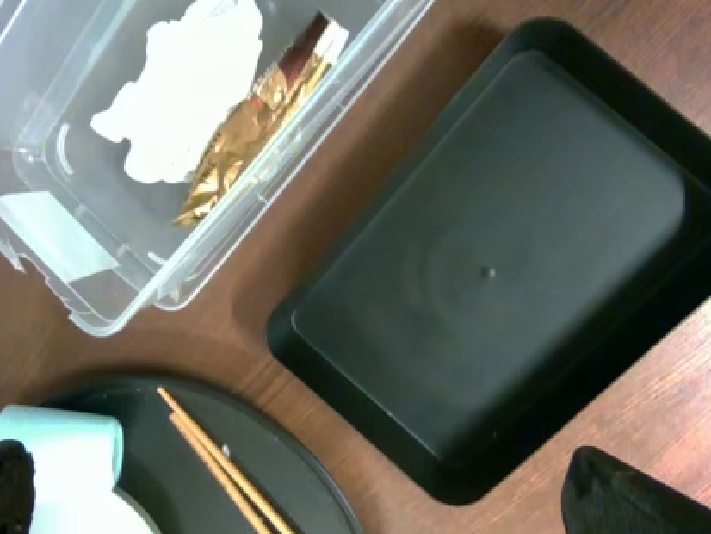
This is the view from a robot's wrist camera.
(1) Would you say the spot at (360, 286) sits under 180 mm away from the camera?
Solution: no
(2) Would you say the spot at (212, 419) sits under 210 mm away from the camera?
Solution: no
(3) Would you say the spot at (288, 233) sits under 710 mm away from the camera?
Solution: yes
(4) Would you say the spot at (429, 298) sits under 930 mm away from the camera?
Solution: yes
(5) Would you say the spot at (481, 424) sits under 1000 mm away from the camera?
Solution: yes
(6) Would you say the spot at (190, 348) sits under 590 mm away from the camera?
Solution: yes
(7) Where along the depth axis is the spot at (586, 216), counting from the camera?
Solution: From where the picture was taken, the spot at (586, 216) is about 383 mm away.
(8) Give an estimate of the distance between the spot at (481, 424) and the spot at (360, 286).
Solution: Straight-line distance, the spot at (481, 424) to the spot at (360, 286): 132 mm.
